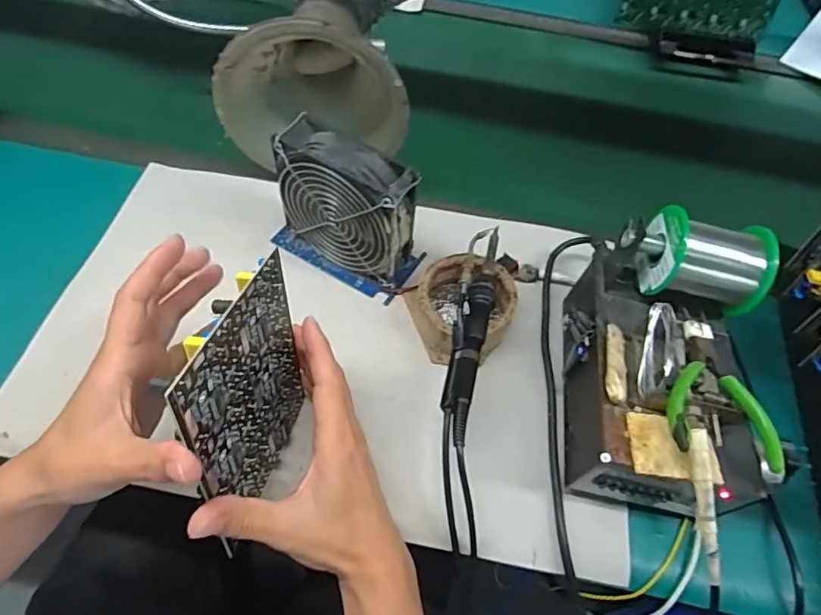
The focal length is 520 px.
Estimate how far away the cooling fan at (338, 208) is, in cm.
46.0
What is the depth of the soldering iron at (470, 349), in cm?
41.5
